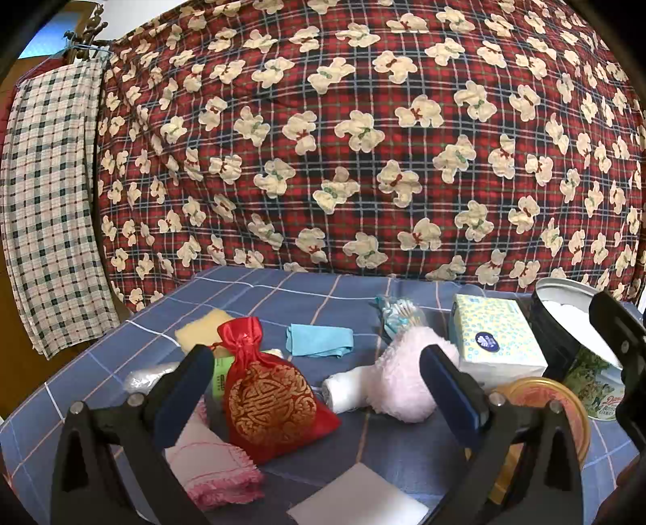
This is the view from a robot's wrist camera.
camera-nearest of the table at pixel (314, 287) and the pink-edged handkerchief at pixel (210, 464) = pink-edged handkerchief
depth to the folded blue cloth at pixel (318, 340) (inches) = 11
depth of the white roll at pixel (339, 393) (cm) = 18
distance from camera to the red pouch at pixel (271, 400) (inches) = 6
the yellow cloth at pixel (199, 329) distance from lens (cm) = 24
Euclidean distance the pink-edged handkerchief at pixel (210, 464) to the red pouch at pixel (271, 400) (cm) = 6
